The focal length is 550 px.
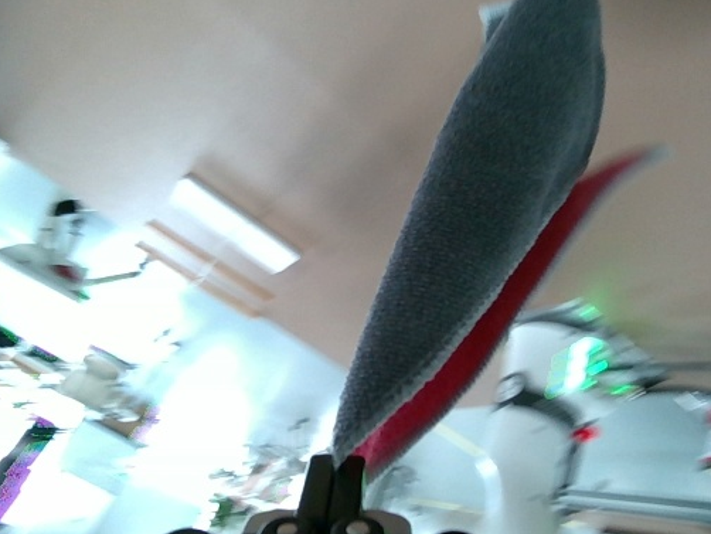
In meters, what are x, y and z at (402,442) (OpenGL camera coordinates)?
(0.015, -0.055, -0.169)

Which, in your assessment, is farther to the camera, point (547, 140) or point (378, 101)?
point (378, 101)

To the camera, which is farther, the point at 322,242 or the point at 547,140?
the point at 322,242

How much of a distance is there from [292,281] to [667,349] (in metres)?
0.694

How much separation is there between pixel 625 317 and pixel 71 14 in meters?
0.862

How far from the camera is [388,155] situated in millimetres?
704

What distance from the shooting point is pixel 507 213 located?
15.8cm

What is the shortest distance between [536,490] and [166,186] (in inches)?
31.72

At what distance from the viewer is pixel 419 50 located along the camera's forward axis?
1.825 ft

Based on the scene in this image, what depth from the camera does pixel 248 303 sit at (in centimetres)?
135.2

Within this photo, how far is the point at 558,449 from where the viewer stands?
751mm

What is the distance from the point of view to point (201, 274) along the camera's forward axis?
1.311 m

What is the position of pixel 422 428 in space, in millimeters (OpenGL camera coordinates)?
(21, -51, -171)

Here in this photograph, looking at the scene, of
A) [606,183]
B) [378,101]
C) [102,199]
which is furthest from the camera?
[102,199]

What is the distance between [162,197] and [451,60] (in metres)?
0.709

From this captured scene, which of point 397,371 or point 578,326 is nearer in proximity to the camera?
point 397,371

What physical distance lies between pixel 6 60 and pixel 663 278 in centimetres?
103.6

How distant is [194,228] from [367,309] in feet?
1.265

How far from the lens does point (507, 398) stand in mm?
816

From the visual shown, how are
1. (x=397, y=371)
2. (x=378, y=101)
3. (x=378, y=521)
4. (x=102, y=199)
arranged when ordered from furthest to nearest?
(x=102, y=199) > (x=378, y=101) > (x=397, y=371) > (x=378, y=521)

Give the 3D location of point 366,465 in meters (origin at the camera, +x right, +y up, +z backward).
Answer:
(0.003, -0.056, -0.153)

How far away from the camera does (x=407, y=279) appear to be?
0.506ft

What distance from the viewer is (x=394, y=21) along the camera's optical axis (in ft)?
1.782
